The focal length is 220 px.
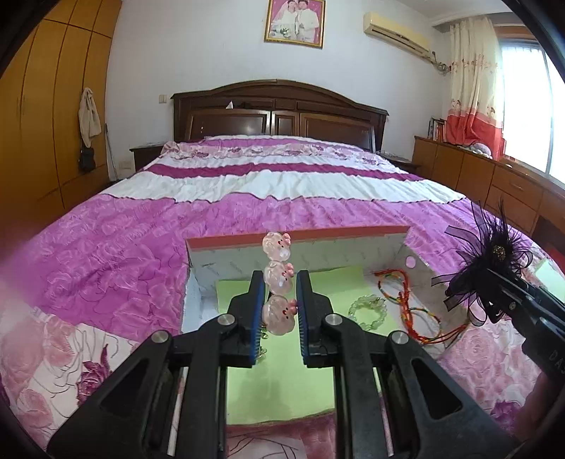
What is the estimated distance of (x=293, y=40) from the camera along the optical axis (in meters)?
1.450

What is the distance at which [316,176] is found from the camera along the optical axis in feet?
2.526

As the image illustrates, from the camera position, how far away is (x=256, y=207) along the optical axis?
0.467m

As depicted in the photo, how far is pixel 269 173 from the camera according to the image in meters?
0.733

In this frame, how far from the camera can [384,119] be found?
5.968 ft

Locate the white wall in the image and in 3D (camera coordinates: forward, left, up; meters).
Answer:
(212, 60), at (1.473, 0.597, 1.488)

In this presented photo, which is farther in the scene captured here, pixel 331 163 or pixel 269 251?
pixel 331 163

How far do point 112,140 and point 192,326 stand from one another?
2441mm

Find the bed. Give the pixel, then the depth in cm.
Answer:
(247,184), 60.6 cm

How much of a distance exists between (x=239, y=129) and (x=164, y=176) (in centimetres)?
117.5

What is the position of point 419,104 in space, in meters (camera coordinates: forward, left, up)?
(1.767, -1.580, 1.356)

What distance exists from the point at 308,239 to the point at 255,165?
0.749 m

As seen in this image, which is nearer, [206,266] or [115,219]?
[206,266]

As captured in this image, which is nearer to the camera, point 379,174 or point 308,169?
point 308,169

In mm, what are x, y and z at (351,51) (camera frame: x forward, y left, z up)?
(1510, -710, 1695)

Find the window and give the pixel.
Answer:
(530, 117)

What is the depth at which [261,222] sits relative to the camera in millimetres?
405

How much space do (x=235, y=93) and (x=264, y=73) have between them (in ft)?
1.041

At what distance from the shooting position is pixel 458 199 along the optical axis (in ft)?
2.269

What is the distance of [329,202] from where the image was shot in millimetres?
523
